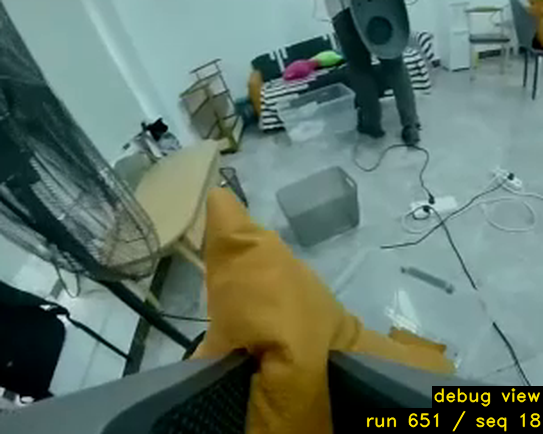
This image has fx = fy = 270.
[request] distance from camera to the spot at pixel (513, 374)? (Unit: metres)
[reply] 0.58
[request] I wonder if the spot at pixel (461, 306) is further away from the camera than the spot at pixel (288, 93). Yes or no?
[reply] No.
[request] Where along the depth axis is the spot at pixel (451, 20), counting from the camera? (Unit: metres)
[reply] 2.08
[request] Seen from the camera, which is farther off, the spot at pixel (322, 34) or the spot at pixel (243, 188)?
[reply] spot at pixel (322, 34)
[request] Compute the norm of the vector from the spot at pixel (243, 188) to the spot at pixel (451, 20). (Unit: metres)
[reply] 2.70
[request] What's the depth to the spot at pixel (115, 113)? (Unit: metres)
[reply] 1.63
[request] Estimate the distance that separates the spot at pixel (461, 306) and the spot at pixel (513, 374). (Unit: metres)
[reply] 0.29
